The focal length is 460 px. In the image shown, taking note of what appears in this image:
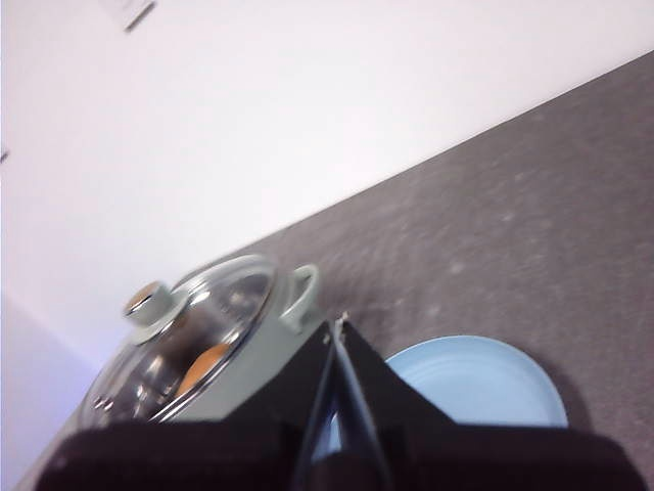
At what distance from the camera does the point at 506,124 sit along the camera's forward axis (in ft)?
2.417

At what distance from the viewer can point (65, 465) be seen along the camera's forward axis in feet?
0.170

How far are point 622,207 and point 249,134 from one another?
64.5 centimetres

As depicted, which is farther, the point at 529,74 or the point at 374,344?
the point at 529,74

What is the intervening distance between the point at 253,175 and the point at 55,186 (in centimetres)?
50.9

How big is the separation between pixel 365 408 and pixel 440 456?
0.032 metres

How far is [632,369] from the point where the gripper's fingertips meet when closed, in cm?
27.6

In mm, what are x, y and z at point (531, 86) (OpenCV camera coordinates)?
(301, -242, 710)

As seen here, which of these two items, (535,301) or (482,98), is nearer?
(535,301)

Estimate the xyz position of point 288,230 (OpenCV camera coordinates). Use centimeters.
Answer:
(-9.7, -2.8, 96.2)

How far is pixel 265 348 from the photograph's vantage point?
0.387 m

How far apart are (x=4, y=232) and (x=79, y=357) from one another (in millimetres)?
408

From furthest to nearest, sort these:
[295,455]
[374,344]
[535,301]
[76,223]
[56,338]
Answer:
[56,338] > [76,223] > [374,344] > [535,301] > [295,455]

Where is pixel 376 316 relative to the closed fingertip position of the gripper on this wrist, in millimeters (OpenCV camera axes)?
(48, 59, 403)

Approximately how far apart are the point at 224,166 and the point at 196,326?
1.558 ft

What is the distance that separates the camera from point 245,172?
3.066 ft

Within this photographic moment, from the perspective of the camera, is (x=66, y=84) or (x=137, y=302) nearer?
(x=137, y=302)

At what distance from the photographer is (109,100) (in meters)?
0.915

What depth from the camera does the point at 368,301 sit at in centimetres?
57.2

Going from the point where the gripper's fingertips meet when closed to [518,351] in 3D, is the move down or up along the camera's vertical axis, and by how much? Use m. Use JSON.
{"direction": "down", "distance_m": 0.056}

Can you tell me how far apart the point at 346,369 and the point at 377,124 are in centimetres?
74.9

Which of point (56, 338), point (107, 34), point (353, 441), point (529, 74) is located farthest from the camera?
point (56, 338)

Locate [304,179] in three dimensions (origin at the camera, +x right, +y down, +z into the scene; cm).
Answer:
(-6.2, -12.8, 91.2)

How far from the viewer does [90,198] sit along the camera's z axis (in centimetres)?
107.8

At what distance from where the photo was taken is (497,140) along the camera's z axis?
707mm

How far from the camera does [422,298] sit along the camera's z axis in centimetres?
51.2

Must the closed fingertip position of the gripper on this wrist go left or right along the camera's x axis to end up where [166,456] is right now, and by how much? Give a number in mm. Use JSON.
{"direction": "left", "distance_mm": 19}
